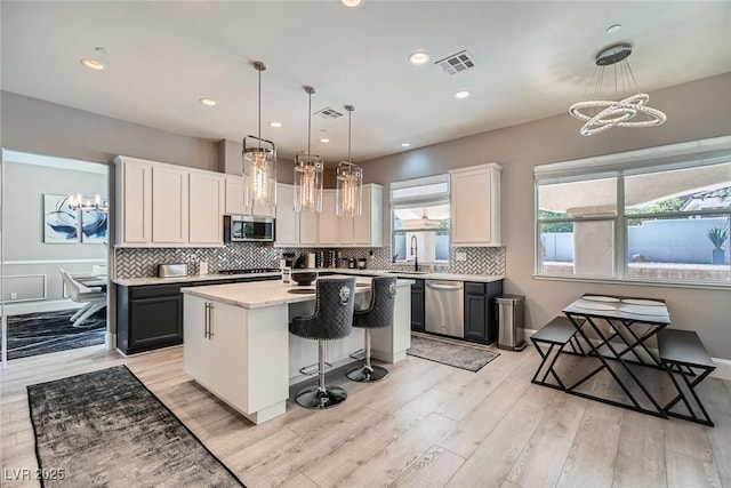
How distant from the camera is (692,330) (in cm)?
338

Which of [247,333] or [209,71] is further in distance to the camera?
[209,71]

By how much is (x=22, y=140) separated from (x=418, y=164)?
5.19 metres

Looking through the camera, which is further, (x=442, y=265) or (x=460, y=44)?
(x=442, y=265)

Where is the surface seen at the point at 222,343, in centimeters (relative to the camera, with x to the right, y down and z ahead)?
(-114, 79, 256)

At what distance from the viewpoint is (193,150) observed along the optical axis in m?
5.01

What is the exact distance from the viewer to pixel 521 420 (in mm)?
2447

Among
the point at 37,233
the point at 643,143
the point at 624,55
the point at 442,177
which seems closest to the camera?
the point at 624,55

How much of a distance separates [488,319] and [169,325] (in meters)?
4.13

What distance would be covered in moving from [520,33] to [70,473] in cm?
426

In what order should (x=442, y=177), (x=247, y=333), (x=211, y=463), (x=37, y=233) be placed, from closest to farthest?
1. (x=211, y=463)
2. (x=247, y=333)
3. (x=442, y=177)
4. (x=37, y=233)

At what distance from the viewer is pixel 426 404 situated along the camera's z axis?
8.86 ft

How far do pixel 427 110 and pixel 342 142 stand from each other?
5.72ft

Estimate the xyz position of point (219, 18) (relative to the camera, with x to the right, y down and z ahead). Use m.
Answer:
(-1.08, -1.67, 2.40)

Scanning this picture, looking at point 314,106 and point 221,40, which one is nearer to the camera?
point 221,40

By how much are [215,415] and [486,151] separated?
466 cm

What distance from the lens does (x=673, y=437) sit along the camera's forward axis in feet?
7.25

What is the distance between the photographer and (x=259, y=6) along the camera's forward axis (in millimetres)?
2281

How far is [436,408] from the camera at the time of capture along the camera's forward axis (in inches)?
103

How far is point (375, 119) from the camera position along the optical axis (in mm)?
4324

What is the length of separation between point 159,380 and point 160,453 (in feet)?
4.45

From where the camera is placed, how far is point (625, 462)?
197 cm

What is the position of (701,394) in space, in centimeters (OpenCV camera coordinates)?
(297, 133, 285)
